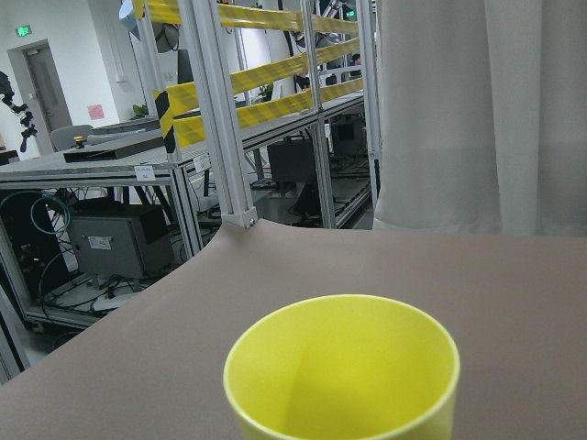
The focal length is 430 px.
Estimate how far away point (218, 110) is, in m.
0.489
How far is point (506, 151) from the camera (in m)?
0.862
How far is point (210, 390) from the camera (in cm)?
28.1
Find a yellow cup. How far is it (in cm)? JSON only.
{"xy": [339, 367], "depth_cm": 18.8}
